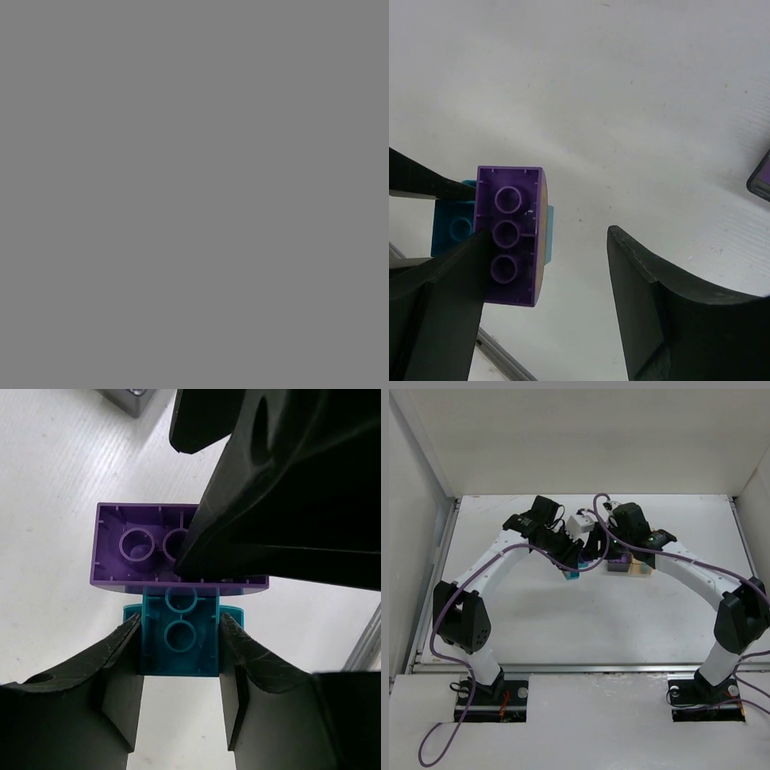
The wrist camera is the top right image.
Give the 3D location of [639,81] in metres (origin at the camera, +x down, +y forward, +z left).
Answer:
(-0.101, 0.294, -0.055)

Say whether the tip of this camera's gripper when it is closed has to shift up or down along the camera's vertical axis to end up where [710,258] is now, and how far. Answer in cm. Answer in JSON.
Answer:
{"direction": "down", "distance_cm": 3.9}

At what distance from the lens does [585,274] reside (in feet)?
1.111

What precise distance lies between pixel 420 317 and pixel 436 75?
1.414ft

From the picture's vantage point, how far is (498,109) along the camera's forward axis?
0.375 metres

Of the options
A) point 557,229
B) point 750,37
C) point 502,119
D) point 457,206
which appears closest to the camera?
point 457,206

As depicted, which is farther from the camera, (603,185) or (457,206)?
(603,185)

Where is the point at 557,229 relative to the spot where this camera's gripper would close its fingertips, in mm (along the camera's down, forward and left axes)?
(24, 203, 11)

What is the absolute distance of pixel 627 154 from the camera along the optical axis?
0.305 meters

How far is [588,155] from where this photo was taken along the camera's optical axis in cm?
32.5

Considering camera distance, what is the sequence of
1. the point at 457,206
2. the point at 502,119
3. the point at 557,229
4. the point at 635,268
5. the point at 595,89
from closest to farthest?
1. the point at 635,268
2. the point at 457,206
3. the point at 595,89
4. the point at 557,229
5. the point at 502,119

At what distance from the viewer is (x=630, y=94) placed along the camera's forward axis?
11.76 inches

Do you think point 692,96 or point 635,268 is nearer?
point 635,268

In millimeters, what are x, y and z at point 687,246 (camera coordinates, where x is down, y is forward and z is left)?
(50, 287, -96)

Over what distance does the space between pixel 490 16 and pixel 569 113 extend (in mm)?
165

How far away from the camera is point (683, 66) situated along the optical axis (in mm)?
275

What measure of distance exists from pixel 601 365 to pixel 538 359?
0.291 feet

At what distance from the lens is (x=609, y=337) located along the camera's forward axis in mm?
331

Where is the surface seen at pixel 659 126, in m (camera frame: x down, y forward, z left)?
(-0.058, 0.289, -0.072)

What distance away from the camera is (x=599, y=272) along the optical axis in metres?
0.331

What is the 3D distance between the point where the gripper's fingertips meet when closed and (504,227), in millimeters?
21

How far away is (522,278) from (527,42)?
0.293 m

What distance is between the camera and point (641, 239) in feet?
1.005

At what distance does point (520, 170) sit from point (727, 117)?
196 millimetres

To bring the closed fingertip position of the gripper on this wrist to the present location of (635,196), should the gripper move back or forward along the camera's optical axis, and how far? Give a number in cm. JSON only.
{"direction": "forward", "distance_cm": 15.7}

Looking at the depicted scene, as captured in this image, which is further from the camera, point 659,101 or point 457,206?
point 659,101

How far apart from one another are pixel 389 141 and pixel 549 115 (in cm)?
30.9
